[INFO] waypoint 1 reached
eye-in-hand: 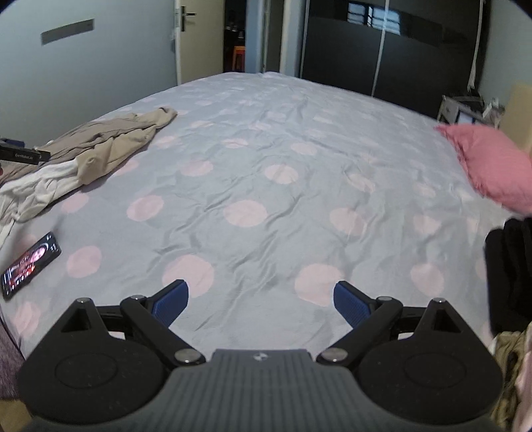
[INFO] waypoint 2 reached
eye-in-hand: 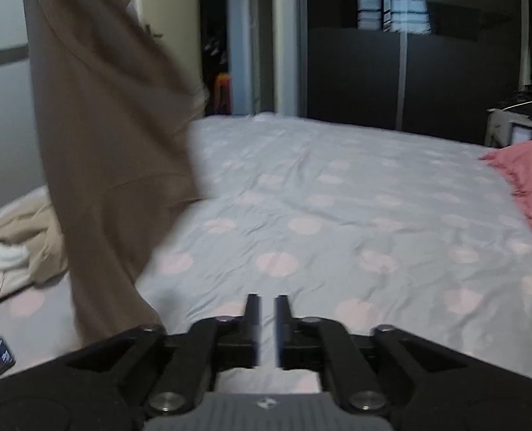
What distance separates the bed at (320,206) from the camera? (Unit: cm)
80.0 cm
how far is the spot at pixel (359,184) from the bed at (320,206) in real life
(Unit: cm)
19.5 cm
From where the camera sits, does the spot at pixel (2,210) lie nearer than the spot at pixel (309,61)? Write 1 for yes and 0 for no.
1
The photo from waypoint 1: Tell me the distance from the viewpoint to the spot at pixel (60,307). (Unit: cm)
25.2 cm
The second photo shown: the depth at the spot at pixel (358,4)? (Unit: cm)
206.6 cm
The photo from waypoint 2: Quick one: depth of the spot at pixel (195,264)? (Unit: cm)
59.6 cm
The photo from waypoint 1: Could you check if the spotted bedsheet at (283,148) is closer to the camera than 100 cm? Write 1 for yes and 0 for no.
1
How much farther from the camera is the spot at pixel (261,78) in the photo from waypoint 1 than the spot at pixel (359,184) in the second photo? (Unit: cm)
47.7 cm
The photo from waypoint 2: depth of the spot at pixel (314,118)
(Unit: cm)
259.0 cm
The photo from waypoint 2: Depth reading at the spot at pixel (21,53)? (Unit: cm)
132.9 cm
